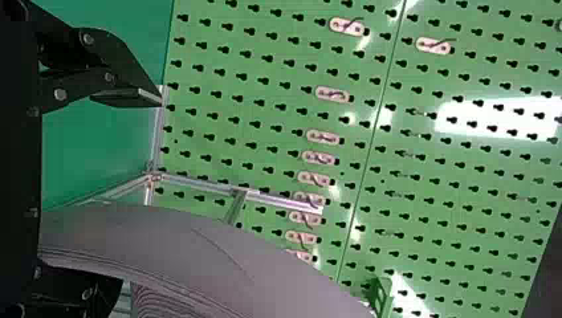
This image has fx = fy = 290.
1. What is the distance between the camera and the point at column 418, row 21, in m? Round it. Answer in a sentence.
The point at column 418, row 21 appears at a camera distance of 0.66 m.
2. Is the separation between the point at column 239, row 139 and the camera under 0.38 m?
No
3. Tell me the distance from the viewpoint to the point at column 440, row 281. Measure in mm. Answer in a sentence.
The camera is separated from the point at column 440, row 281 by 754 mm.
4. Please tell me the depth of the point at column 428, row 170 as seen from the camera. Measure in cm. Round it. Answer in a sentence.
The point at column 428, row 170 lies at roughly 71 cm from the camera.
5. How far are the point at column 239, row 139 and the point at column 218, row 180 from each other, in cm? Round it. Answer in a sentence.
The point at column 239, row 139 and the point at column 218, row 180 sit about 12 cm from each other.
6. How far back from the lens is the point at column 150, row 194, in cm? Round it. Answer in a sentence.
From where the picture was taken, the point at column 150, row 194 is about 68 cm away.
